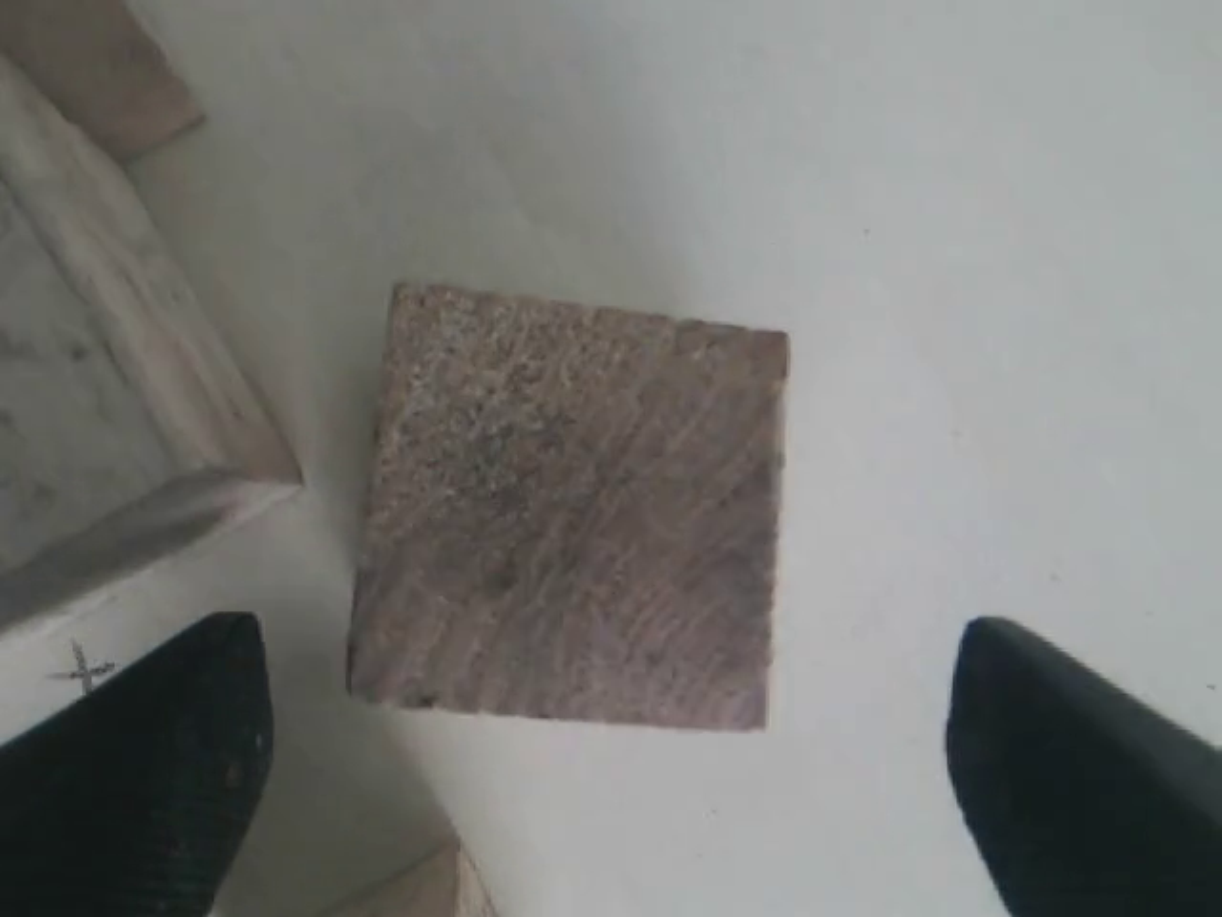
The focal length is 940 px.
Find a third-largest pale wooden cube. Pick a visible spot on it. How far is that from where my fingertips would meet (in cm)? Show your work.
Where the fingertips would meet: pixel (604, 671), depth: about 12.0 cm
Third-largest pale wooden cube: pixel (575, 505), depth: about 11.3 cm
Ahead = object depth - fingertip depth = 11.3 - 12.0 = -0.7 cm
Right of the fingertips: about -0.3 cm
Down from the fingertips: about -2.2 cm
Total distance = sqrt(ahead^2 + right^2 + down^2) = sqrt((-0.7)^2 + (-0.3)^2 + (-2.2)^2) = 2.3 cm
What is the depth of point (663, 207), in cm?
16.6
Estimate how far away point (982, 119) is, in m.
0.176
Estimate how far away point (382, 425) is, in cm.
11.1
